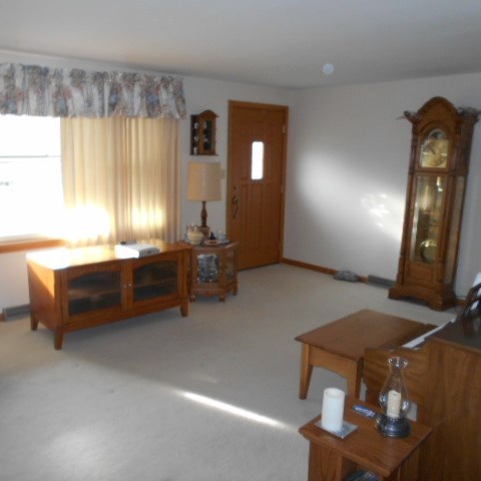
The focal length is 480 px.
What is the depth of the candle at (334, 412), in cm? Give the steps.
Opposite edges: (334, 387), (331, 433)
Real size: about 16.9 cm
Size in the image = sqrt((334 - 331)^2 + (433 - 387)^2) = 46 px
Depth = focal length * real size / size in the image = 480 * 16.9 / 46 = 176.3 cm
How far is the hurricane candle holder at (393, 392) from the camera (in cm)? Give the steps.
Opposite edges: (392, 356), (393, 437)
Real size: about 29.8 cm
Size in the image = sqrt((393 - 392)^2 + (437 - 356)^2) = 81 px
Depth = focal length * real size / size in the image = 480 * 29.8 / 81 = 176.6 cm
